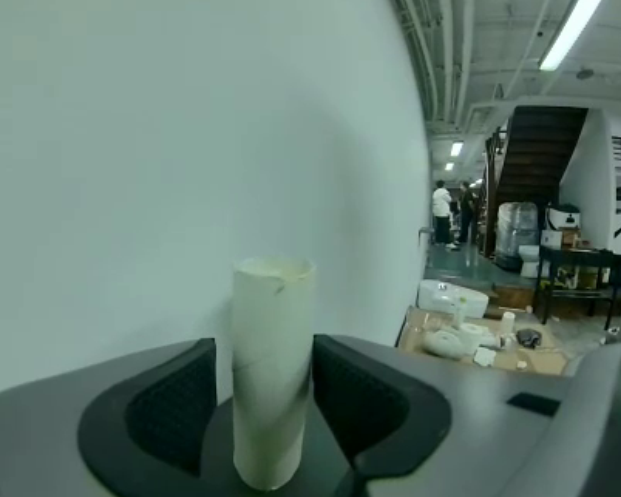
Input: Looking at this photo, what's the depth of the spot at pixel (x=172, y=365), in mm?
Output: 62 millimeters
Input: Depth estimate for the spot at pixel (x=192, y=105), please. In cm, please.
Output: 8.6 centimeters
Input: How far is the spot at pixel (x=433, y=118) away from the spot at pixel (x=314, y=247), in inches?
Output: 148.2 inches
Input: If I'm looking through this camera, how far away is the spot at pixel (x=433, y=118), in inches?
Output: 117.1 inches
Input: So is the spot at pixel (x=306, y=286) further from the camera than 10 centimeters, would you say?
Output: no
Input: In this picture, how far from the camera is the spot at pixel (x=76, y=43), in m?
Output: 0.036 meters
